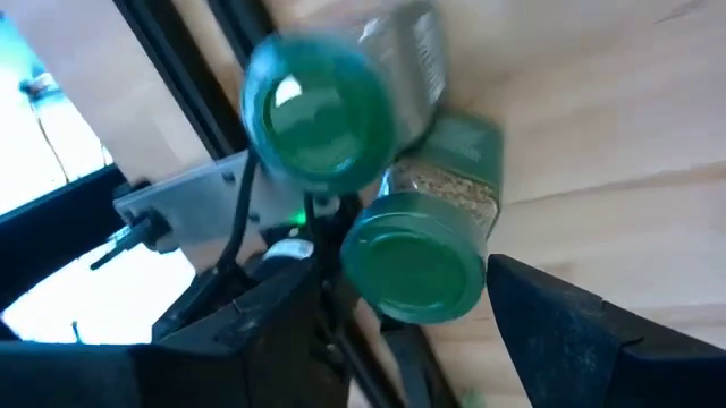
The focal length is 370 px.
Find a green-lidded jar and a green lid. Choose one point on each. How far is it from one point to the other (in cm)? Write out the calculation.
Green-lidded jar: pixel (414, 254), depth ≈ 10.8 cm
Green lid: pixel (319, 118), depth ≈ 9.8 cm
Gap across the image ≈ 4.6 cm
Depth gap = 10.8 − 9.8 = 1.0 cm
Straight-line distance = √(gap across the image² + depth gap²) = √(4.6² + 1.0²) = 4.7 cm
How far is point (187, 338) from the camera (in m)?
0.060
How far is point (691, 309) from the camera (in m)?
0.208
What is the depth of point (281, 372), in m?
0.077
